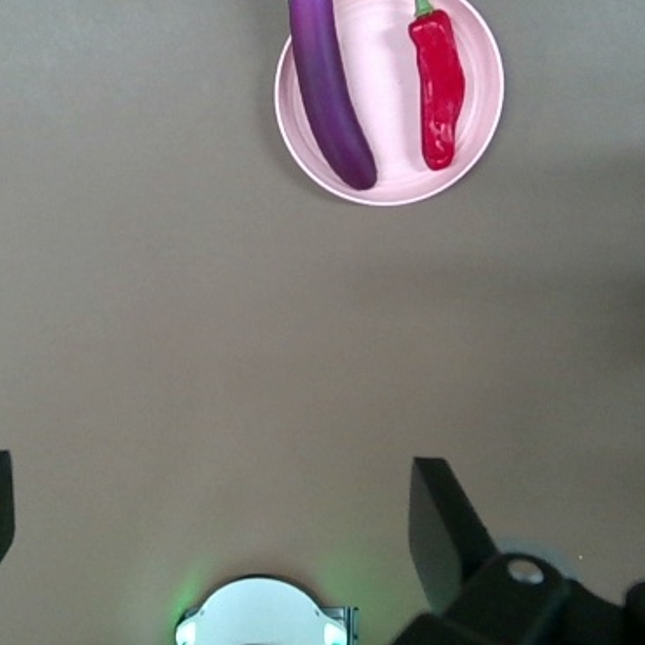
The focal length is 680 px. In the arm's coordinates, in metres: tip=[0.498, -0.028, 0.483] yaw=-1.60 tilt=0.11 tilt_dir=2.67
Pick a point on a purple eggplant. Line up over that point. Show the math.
Purple eggplant: at (332, 119)
Going straight down, the gripper lands at: (268, 209)
Gap right in the image ≈ 0.057 m
Gap up in the image ≈ 0.085 m
Image right, in the arm's axes = (cos(yaw), sin(yaw)) = (cos(-1.60), sin(-1.60)) = (-0.029, -1.000)
Image up, in the arm's axes = (-sin(yaw), cos(yaw)) = (1.000, -0.029)
Move = gap right * image right + gap up * image up = 0.057 * (-0.029, -1.000) + 0.085 * (1.000, -0.029) = (0.083, -0.059) m
New position = tip + move = (0.498, -0.028) + (0.083, -0.059) = (0.581, -0.087) m
Length of the move = sqrt(0.083^2 + (-0.059)^2) = 0.102 m
Already lined up (within 0.02 m)? 0.102 >= 0.02, so no
